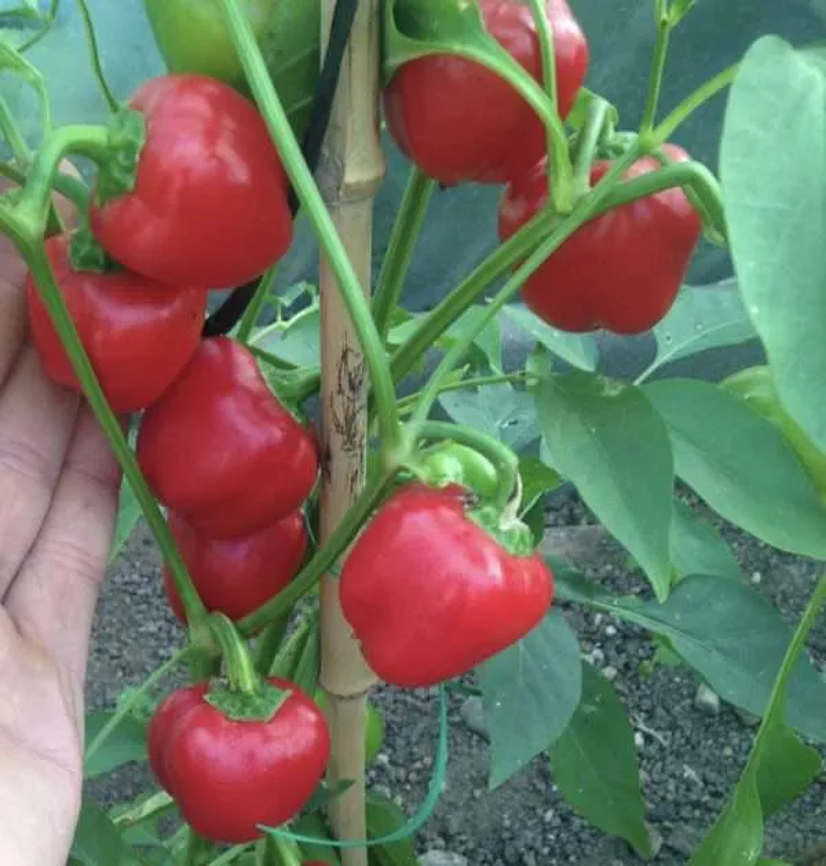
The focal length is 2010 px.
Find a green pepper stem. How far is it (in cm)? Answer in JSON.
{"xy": [99, 402], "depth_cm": 49.6}
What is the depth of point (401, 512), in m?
0.477
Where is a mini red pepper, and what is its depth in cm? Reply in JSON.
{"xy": [439, 587], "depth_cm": 47.5}
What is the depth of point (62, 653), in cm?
58.7
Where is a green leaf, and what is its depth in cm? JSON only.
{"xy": [614, 461], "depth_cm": 49.7}
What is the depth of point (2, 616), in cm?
57.7
